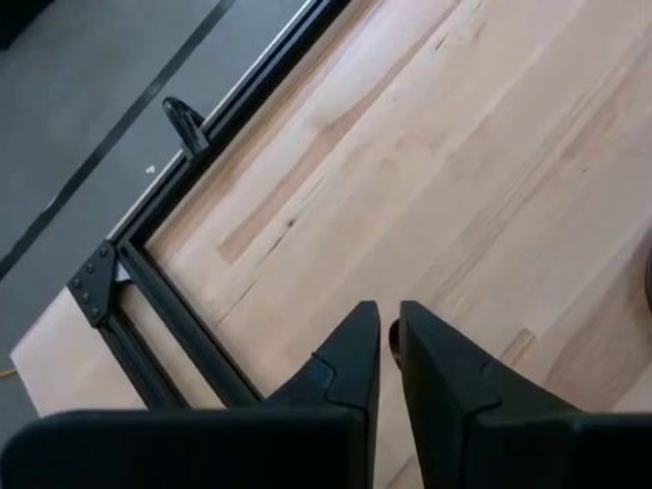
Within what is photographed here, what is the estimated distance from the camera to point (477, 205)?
323mm

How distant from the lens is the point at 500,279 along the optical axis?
0.996 feet

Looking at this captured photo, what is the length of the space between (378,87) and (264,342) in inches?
9.45

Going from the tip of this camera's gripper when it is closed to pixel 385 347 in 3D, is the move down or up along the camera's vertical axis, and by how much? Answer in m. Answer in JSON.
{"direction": "down", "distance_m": 0.057}

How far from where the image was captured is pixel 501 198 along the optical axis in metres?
0.318

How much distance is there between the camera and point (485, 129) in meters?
0.336

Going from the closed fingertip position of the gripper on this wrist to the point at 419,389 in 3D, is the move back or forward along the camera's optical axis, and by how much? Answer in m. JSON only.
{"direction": "back", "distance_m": 0.020}

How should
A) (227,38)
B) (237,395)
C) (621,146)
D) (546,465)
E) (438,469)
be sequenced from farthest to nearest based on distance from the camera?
(227,38)
(237,395)
(621,146)
(438,469)
(546,465)

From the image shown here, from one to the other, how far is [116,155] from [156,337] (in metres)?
1.636

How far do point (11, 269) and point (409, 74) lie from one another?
2.065 m

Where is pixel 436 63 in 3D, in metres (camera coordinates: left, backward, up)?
(-0.094, -0.368, 0.154)

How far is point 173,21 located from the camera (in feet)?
6.227

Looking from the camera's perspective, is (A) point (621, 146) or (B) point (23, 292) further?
(B) point (23, 292)

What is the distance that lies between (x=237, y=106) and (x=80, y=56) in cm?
210.4

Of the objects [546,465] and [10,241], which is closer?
[546,465]

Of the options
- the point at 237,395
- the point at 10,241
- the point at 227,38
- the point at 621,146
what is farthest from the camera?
the point at 10,241

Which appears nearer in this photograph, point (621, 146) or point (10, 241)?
point (621, 146)

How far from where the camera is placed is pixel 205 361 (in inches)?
14.32

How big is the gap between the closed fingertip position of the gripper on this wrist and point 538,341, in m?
0.220

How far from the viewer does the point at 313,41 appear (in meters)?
0.425

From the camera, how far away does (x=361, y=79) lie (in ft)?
1.288

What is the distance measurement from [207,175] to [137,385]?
0.652ft

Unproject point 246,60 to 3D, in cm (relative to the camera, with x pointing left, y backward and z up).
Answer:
(29.5, -166.8, 68.9)

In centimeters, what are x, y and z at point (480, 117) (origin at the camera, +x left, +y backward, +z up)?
(-12.2, -34.0, 10.0)

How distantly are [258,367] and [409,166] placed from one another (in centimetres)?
20.5

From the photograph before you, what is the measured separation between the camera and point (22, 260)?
188.5 centimetres

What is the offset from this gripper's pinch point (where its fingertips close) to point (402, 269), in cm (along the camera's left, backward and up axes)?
(-4.2, -22.6, 0.1)
